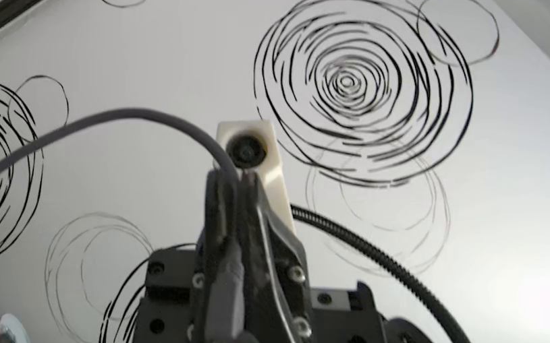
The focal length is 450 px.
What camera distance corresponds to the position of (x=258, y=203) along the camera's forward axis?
14.8cm

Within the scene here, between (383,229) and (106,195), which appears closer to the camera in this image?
(106,195)

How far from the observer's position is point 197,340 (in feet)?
0.542

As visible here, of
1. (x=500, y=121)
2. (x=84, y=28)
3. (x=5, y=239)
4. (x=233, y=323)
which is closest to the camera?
(x=233, y=323)

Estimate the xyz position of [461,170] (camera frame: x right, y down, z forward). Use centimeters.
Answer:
(25.6, -1.1, 80.4)

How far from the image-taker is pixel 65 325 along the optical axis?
2.285 ft

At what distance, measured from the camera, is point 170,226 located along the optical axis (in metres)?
0.737

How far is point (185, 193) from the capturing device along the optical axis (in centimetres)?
74.6

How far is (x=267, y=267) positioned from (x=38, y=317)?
0.681 m

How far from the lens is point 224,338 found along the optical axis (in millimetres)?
150

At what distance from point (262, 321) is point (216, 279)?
20 mm

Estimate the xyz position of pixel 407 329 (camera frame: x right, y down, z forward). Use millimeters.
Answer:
(64, 76, 296)

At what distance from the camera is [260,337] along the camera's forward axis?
162 mm

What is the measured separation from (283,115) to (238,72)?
100 millimetres

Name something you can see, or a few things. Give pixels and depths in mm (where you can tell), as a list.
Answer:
- plug [225, 313]: 150 mm
- grey cable [113, 118]

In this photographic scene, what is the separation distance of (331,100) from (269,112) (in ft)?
0.323

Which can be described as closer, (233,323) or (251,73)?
(233,323)

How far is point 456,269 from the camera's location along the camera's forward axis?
2.571 feet
